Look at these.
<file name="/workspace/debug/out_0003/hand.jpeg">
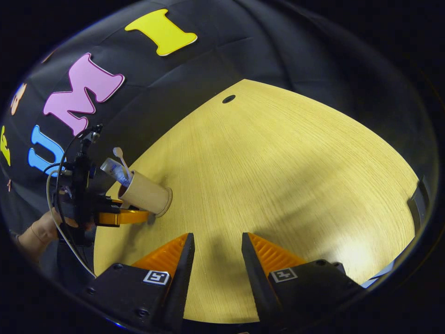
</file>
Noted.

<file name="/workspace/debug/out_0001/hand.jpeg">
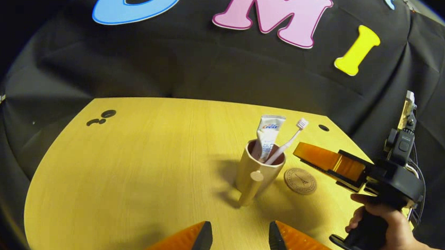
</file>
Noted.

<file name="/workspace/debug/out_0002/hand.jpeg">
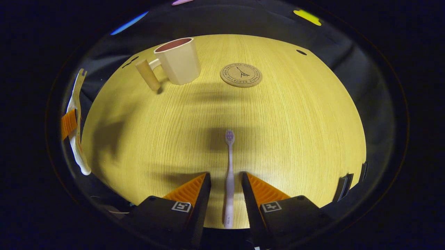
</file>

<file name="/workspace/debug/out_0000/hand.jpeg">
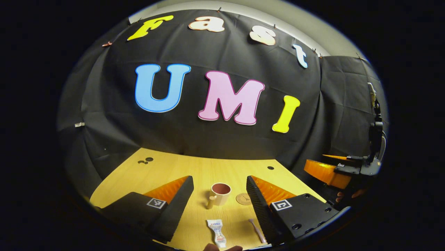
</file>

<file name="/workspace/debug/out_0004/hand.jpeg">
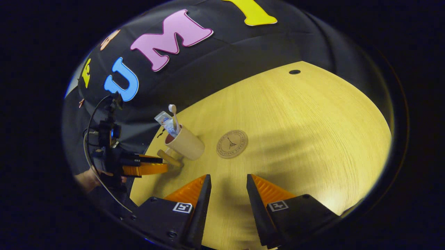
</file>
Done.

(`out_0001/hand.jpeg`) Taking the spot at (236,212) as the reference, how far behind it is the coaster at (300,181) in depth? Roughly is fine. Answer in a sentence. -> The camera's distance to the coaster at (300,181) is greater than its distance to the spot at (236,212) by 0.09 meters.
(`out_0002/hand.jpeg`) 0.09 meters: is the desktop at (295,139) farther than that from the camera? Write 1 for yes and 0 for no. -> 1
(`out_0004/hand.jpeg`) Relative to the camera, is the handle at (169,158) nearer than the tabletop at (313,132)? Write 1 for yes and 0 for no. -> 0
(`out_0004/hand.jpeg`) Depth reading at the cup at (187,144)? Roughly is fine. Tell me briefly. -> The cup at (187,144) is at a depth of 0.29 meters.
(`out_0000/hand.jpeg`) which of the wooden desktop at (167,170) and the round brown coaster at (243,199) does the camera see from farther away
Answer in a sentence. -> Of the wooden desktop at (167,170) and the round brown coaster at (243,199), the one with the larger depth is the wooden desktop.
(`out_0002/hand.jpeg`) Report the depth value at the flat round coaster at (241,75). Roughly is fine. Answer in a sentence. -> Seen from the camera, the flat round coaster at (241,75) lies at a depth of 0.23 meters.
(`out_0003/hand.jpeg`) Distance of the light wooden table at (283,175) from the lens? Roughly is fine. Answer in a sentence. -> From the lens, the light wooden table at (283,175) is about 0.21 meters away.
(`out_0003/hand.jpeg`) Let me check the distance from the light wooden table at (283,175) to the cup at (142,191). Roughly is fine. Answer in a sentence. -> The light wooden table at (283,175) and the cup at (142,191) sit about 0.27 meters from each other.
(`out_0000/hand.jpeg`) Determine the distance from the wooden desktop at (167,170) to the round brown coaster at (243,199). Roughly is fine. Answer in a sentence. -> The 3D distance between the wooden desktop at (167,170) and the round brown coaster at (243,199) comes to 0.43 meters.
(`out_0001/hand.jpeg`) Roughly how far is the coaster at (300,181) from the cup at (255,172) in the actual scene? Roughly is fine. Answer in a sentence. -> A string stretched from the coaster at (300,181) to the cup at (255,172) would measure 0.20 meters.
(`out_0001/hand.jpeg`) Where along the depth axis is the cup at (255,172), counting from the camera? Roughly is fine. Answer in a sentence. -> Seen from the camera, the cup at (255,172) lies at a depth of 0.24 meters.
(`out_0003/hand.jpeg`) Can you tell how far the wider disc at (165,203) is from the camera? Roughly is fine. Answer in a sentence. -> Seen from the camera, the wider disc at (165,203) lies at a depth of 0.32 meters.
